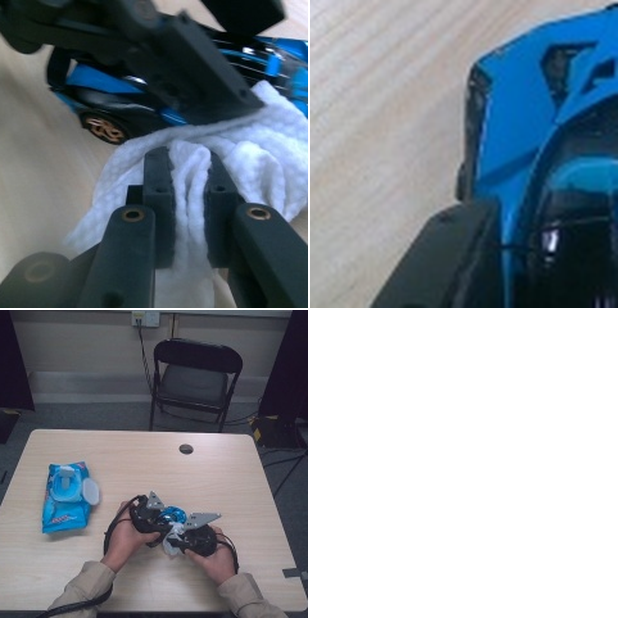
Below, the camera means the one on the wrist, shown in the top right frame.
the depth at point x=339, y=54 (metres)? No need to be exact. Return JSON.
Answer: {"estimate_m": 0.17}
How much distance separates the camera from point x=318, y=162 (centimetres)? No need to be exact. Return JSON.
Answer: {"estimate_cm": 16}
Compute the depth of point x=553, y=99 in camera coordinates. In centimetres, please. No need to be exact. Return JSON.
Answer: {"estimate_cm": 13}
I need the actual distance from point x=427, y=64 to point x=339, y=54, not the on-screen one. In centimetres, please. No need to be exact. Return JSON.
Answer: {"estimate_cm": 2}
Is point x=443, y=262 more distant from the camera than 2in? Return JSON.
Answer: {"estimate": true}
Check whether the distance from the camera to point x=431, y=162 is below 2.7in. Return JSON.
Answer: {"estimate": false}
